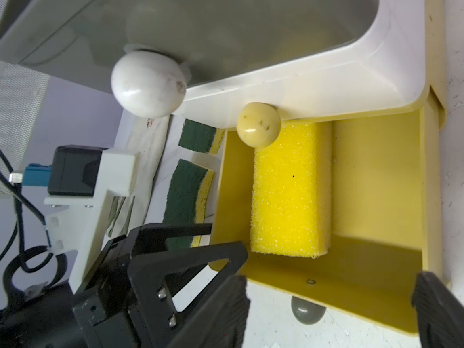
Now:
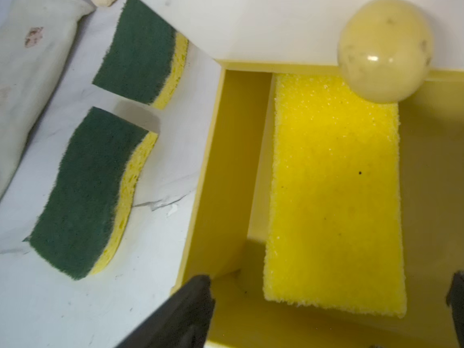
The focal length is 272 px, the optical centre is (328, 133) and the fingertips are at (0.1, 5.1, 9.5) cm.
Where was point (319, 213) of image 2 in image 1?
[274, 201]
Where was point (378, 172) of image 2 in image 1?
[302, 175]
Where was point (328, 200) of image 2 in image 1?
[278, 193]
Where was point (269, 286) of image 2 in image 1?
[252, 244]
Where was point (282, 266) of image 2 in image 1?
[257, 232]
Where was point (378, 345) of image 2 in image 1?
[311, 278]
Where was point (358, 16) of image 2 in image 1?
[241, 113]
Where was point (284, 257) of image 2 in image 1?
[258, 227]
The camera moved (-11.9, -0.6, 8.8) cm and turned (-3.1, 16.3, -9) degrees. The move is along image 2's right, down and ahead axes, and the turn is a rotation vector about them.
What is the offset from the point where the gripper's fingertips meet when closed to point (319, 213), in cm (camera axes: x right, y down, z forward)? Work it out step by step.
In image 1: (274, 201)
Lens distortion: small
Without the rotation = (274, 201) rotated by (3.1, -16.3, 9) degrees = (177, 176)
Parallax in x = 177 - 319 = -142 px
Pixels from centre = 177 - 328 = -151 px
Depth = (focal length * move right - pixels from centre * move ahead) / parallax = (272 * (-11.9) - (-151) * 8.8) / (-142) = (-3236.8 - (-1328.8)) / (-142) = -1908 / (-142) = 13.4 cm
Right of the camera ≈ -0.4 cm
Down from the camera ≈ 3.7 cm
Offset = (right, down, depth) - fingertips = (-0.4, 3.7, 13.4) - (0.1, 5.1, 9.5) = (-0.5, -1.4, 3.9) cm
Between the fingers? no
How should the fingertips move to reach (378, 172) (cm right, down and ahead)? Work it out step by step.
In image 1: (302, 175)
Lens distortion: small
Without the rotation = (302, 175) rotated by (3.1, -16.3, 9) degrees = (214, 151)
Parallax in x = 214 - 378 = -164 px
Pixels from centre = 214 - 328 = -114 px
Depth = (focal length * move right - pixels from centre * move ahead) / parallax = (272 * (-11.9) - (-114) * 8.8) / (-164) = (-3236.8 - (-1003.2)) / (-164) = -2233.6 / (-164) = 13.6 cm
Right of the camera ≈ 2.5 cm
Down from the camera ≈ 1.8 cm
Offset = (right, down, depth) - fingertips = (2.5, 1.8, 13.6) - (0.1, 5.1, 9.5) = (2.4, -3.3, 4.1) cm
Between the fingers? no
